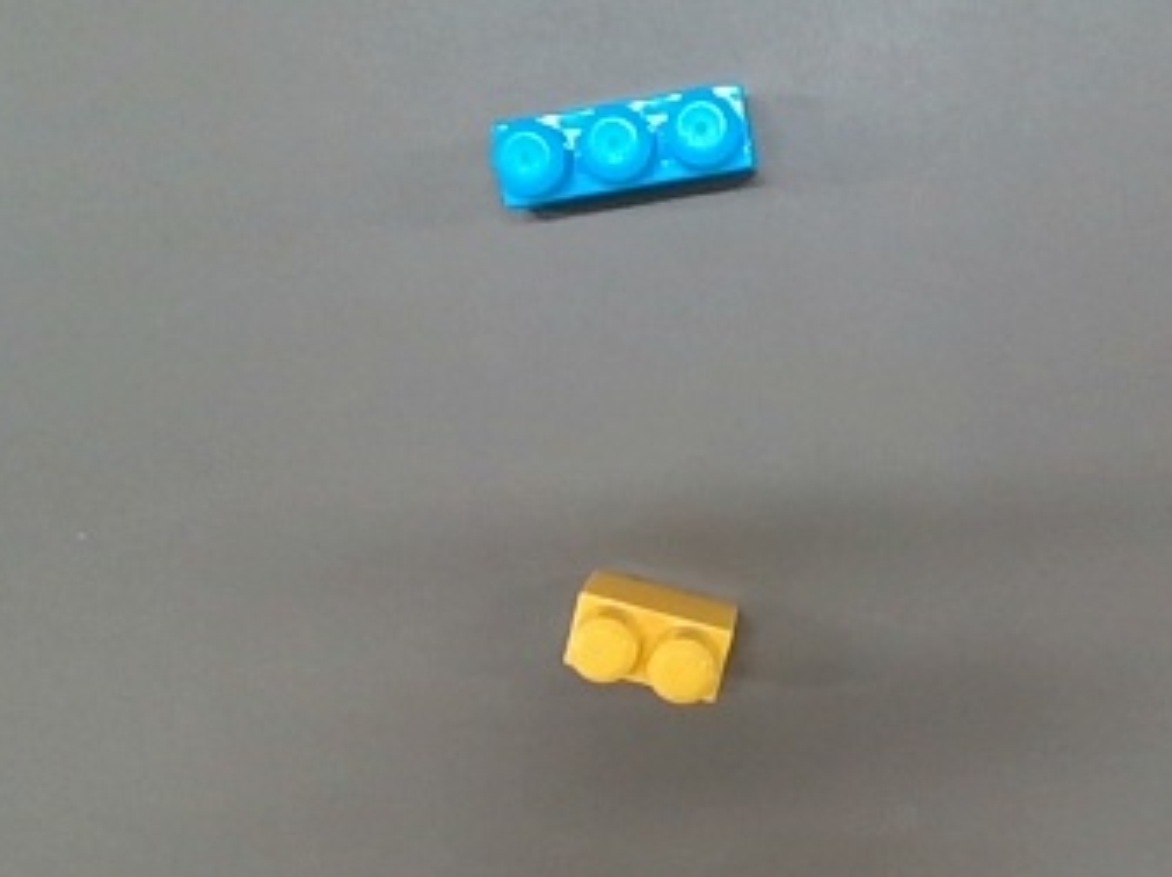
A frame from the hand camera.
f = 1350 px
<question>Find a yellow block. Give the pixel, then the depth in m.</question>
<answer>(x=655, y=638), 0.526m</answer>
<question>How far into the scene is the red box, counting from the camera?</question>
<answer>I can't spot any red box.</answer>
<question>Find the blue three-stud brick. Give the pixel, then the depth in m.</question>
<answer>(x=620, y=151), 0.483m</answer>
